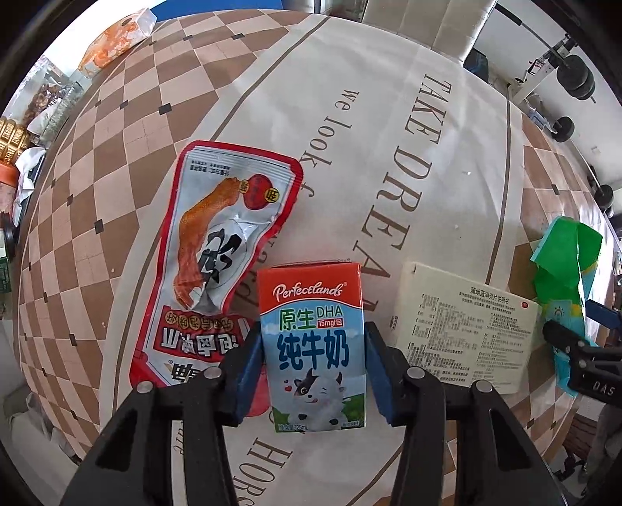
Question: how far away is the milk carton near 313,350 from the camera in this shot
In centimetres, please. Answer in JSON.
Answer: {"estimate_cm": 9.8}

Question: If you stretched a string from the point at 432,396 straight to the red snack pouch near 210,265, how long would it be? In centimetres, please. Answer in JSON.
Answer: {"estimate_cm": 11.8}

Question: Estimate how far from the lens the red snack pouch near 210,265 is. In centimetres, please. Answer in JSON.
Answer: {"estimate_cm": 12.1}

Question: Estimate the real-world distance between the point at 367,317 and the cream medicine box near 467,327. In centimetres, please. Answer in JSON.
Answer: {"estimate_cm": 5.7}

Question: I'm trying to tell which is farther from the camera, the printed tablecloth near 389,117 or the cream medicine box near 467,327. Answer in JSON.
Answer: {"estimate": "printed tablecloth"}

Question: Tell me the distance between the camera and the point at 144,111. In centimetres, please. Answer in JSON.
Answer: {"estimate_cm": 13.8}

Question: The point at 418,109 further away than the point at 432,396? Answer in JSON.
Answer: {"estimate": true}

